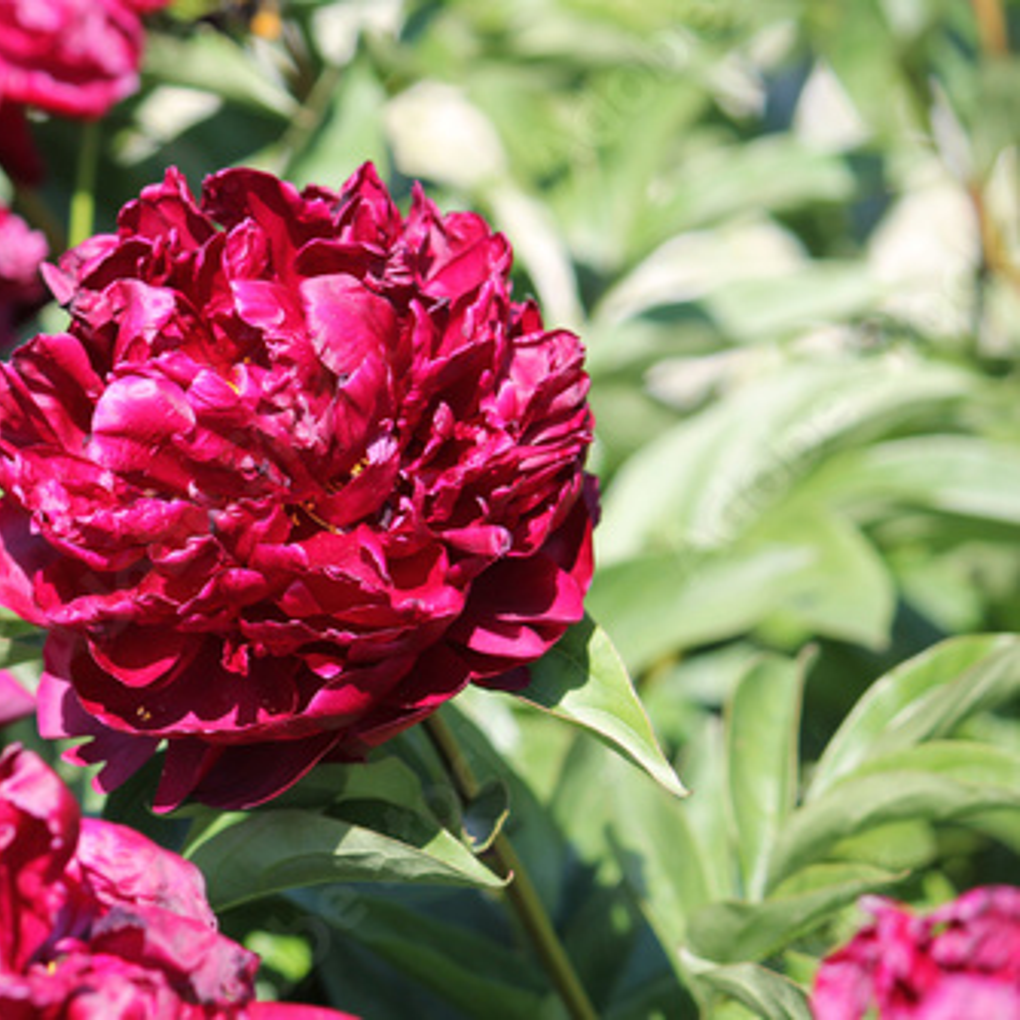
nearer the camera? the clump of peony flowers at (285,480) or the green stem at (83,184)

The clump of peony flowers.

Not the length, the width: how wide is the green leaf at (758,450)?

Approximately 1.3 inches.

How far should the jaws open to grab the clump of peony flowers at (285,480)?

Approximately 4.7 inches.

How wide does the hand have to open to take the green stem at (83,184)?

Approximately 0.2 inches.

